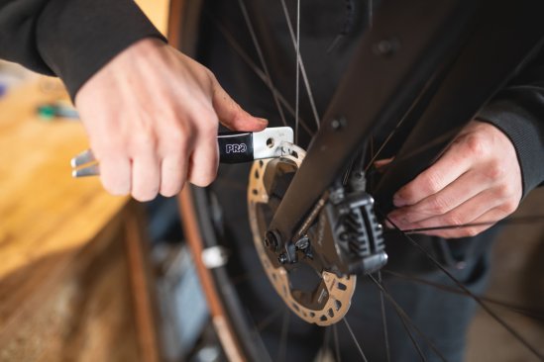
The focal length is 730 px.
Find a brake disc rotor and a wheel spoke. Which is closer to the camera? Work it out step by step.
Brake disc rotor: at (291, 291), depth: about 63.1 cm
Wheel spoke: at (258, 72), depth: about 72.7 cm
Comparison: 63.1 < 72.7
Answer: brake disc rotor
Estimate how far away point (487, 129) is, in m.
0.578
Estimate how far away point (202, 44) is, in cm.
78.5
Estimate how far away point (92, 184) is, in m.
0.968
